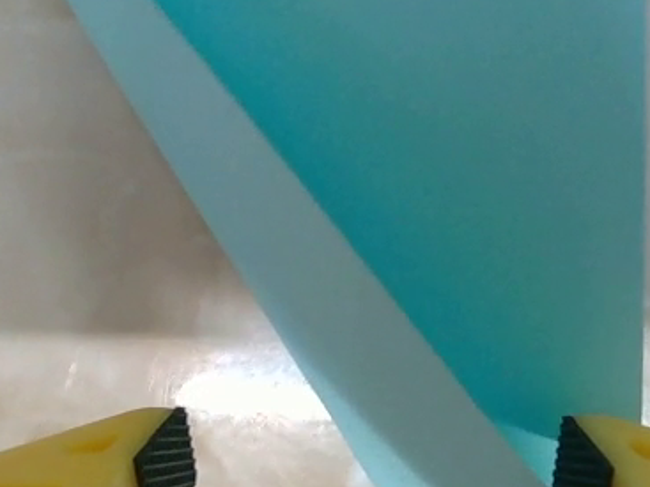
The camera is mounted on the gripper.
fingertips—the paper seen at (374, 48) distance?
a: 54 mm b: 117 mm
a

